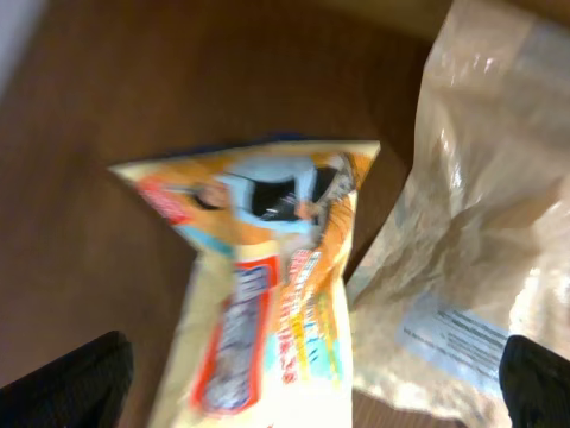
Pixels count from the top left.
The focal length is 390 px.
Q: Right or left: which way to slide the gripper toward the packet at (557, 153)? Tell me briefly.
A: Should be right.
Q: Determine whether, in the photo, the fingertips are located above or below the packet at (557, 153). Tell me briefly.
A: In the photo, the fingertips are below the packet at (557, 153).
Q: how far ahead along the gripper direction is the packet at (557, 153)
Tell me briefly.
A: Looks like 11.6 centimetres.
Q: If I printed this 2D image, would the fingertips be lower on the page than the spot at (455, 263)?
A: Yes.
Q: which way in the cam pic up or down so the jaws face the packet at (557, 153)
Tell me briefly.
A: Up, as the camera sees it.
